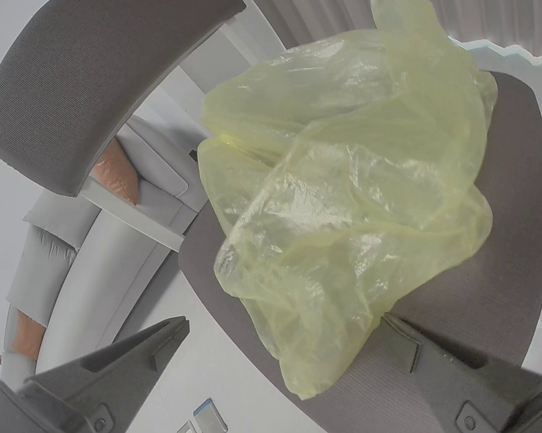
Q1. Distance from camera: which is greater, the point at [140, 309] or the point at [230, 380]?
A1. point at [140, 309]

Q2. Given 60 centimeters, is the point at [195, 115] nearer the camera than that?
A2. no

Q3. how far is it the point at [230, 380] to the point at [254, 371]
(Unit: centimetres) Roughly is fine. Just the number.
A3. 11

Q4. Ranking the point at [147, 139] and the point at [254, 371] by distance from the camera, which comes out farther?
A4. point at [147, 139]

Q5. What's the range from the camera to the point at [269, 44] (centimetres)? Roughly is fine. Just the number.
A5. 148

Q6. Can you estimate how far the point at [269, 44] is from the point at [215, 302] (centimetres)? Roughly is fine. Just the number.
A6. 202

